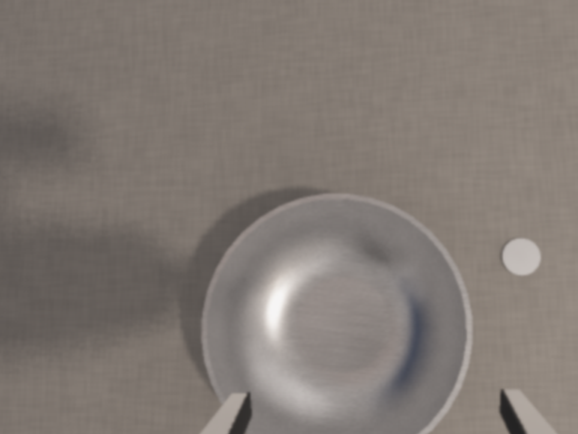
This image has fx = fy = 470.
### Could you estimate how much farther the spot at pixel (x=21, y=343) is from the camera than the coin at (x=521, y=257), in m? Return JSON.
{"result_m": 0.070}

### Could you estimate how much farther the spot at pixel (x=379, y=0) is from the camera than the spot at pixel (x=215, y=343), in m? Return JSON.
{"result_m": 0.058}

### Could you estimate how much farther the spot at pixel (x=111, y=83) is from the camera than the bowl at (x=338, y=329), in m? Return JSON.
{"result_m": 0.075}

### Could you estimate how much farther the spot at pixel (x=128, y=59) is from the camera than the spot at pixel (x=448, y=17), in m? Return JSON.
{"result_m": 0.050}

### Work out how far the spot at pixel (x=65, y=168) is from the camera's viewpoint. (in m) Return JSON.
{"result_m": 0.364}

